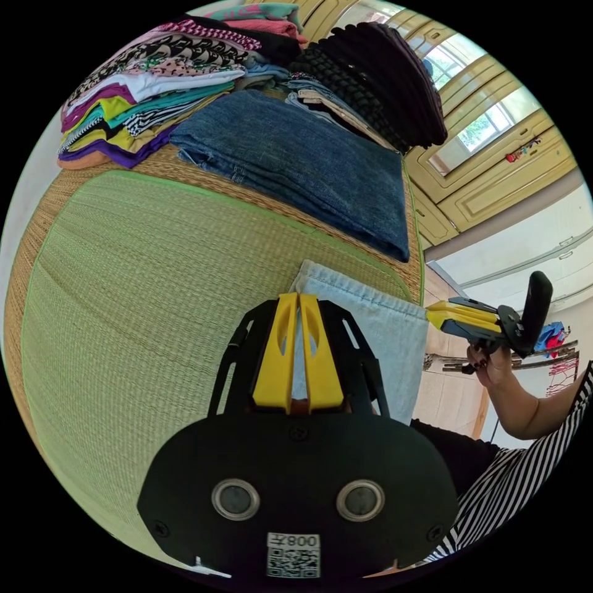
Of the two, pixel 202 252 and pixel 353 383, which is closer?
pixel 353 383

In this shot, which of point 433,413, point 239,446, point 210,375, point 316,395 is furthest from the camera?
point 433,413

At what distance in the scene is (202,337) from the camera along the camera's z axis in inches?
6.37

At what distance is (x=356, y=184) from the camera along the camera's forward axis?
0.778 feet

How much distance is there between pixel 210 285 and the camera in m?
0.17

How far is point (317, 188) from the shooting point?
7.87 inches

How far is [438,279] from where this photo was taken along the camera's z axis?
4.683 ft

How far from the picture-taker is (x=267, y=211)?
0.21 m

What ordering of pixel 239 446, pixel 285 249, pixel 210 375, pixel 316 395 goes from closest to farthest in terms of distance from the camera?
pixel 239 446 → pixel 316 395 → pixel 210 375 → pixel 285 249

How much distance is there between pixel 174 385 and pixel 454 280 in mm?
2166

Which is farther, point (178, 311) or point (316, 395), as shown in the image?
point (178, 311)

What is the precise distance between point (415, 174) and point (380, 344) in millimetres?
1093

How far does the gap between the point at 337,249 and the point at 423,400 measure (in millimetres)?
1510

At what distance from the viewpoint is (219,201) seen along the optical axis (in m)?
0.20

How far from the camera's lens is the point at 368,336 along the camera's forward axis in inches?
8.17

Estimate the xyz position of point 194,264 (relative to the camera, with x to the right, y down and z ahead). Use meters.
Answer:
(-0.119, -0.044, 0.173)

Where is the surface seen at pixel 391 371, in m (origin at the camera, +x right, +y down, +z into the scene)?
(0.124, 0.093, 0.206)

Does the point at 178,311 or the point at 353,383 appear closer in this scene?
the point at 353,383

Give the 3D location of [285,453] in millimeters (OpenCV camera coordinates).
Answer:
(-5, 46, 41)

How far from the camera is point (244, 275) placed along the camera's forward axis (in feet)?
0.62

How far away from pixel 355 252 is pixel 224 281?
186 mm

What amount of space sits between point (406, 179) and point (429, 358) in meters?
1.18

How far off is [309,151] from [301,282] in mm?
222
